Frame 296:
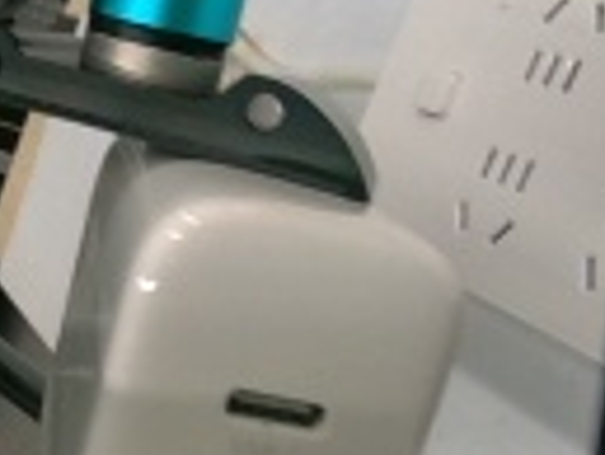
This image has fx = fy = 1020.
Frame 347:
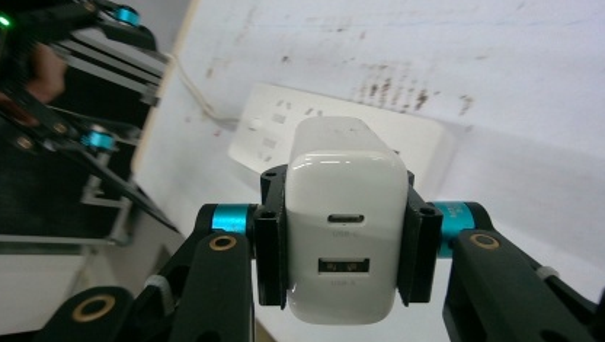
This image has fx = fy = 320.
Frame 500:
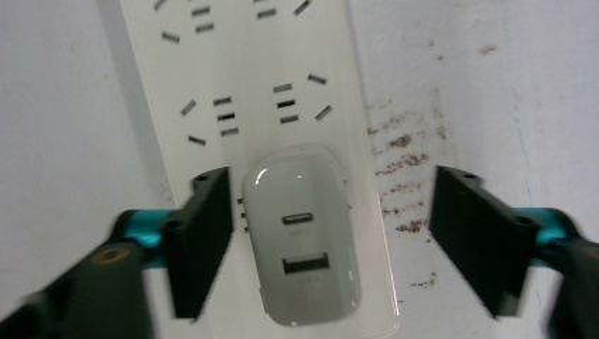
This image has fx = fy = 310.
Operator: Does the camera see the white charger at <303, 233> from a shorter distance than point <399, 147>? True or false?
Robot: true
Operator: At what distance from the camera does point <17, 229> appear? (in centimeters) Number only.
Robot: 16.4
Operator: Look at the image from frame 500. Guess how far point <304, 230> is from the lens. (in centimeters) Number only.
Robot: 10.8
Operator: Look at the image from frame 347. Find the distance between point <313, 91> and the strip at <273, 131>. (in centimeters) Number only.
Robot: 6.1
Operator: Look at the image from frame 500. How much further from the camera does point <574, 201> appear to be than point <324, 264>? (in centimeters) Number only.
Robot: 4.9
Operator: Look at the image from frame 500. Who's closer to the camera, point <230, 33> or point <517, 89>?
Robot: point <230, 33>
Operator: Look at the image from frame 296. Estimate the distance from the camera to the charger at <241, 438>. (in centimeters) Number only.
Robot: 6.7
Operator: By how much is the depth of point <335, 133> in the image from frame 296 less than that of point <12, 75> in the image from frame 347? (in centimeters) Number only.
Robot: 13.7
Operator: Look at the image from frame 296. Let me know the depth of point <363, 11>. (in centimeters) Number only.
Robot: 36.9
